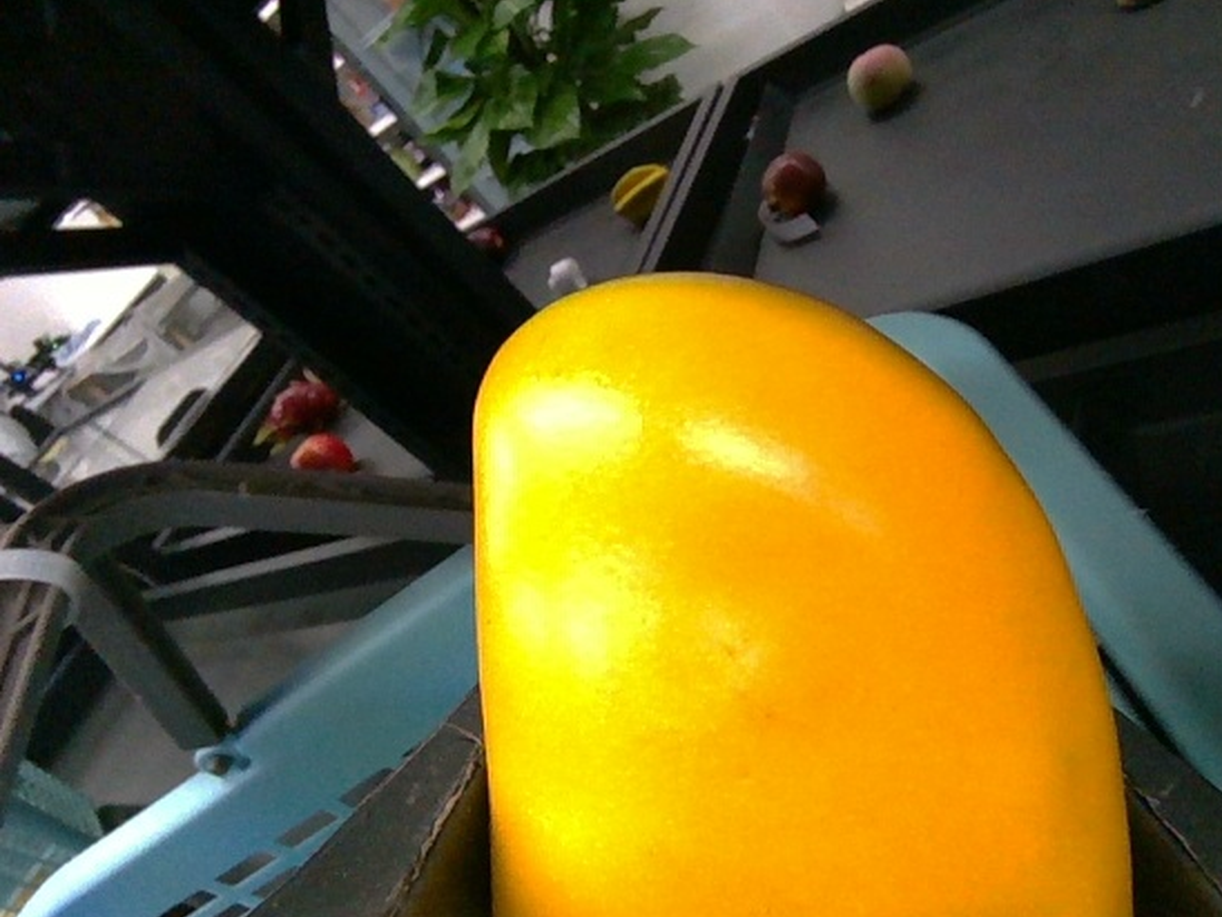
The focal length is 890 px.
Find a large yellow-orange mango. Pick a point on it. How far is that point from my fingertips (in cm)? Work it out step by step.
Where the fingertips would meet: pixel (783, 699), depth ≈ 10.0 cm
Large yellow-orange mango: pixel (761, 623), depth ≈ 6.6 cm
Ahead = object depth - fingertip depth = 6.6 - 10.0 = -3.4 cm
Right of the fingertips ≈ -0.4 cm
Down from the fingertips ≈ -1.3 cm
Straight-line distance = √(ahead² + right² + down²) = √((-3.4)² + (-0.4)² + (-1.3)²) = 3.7 cm
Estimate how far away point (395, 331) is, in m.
0.82
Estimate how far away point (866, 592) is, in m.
0.07
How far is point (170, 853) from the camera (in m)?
0.30
